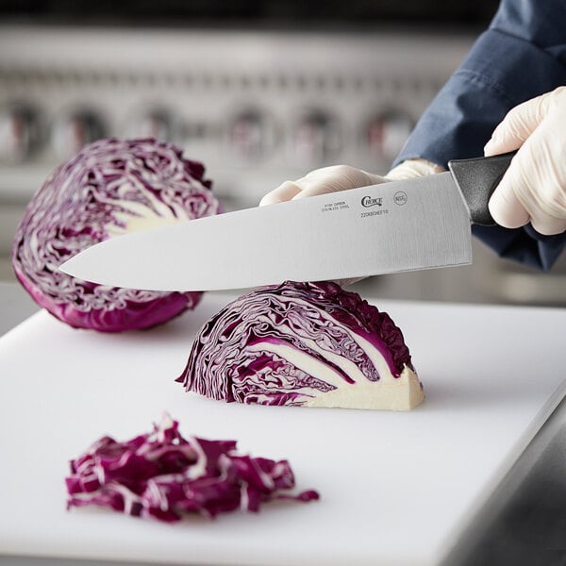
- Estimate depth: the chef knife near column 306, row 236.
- 105.2 centimetres
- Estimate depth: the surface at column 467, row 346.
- 111.0 centimetres
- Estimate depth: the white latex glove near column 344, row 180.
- 111.7 centimetres
